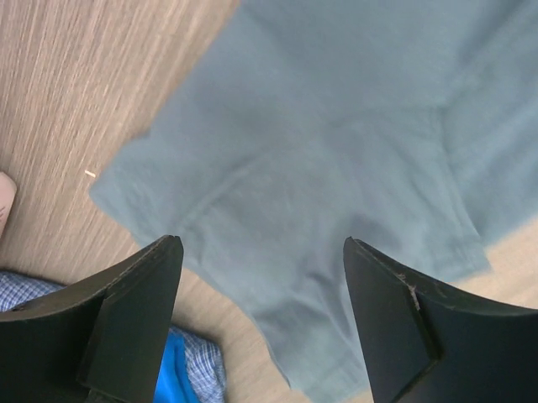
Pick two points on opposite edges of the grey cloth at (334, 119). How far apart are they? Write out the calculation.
Real size ≈ 22.7 cm
Endpoints: (230, 22), (487, 263)
Size in pixels = √((487 - 230)² + (263 - 22)²) = 352 px
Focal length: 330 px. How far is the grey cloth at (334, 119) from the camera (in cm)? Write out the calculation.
Depth = focal length × real size / size in pixels = 330 × 22.7 / 352 = 21.3 cm
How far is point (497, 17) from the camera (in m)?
0.163
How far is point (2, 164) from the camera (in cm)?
31.4
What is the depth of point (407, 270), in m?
0.101
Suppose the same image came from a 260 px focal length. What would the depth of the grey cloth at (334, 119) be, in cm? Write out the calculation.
Depth = focal length × real size / size in pixels = 260 × 22.7 / 352 = 16.8 cm
